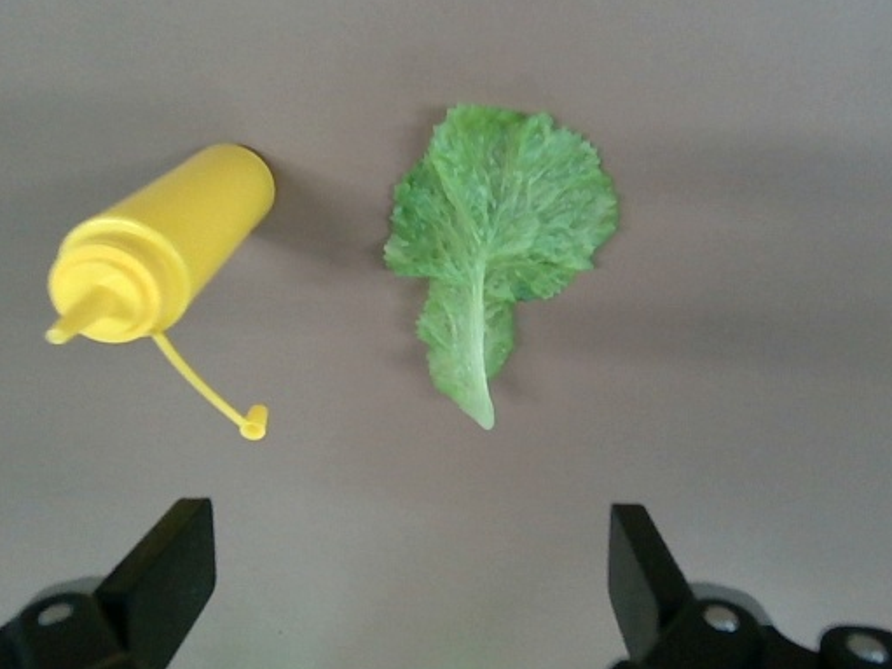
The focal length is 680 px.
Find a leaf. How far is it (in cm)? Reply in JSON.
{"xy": [505, 212], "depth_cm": 35.3}
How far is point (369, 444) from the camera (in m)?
0.435
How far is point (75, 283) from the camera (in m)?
0.230
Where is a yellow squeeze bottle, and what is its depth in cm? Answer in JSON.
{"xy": [130, 269], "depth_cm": 23.2}
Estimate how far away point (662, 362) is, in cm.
40.6
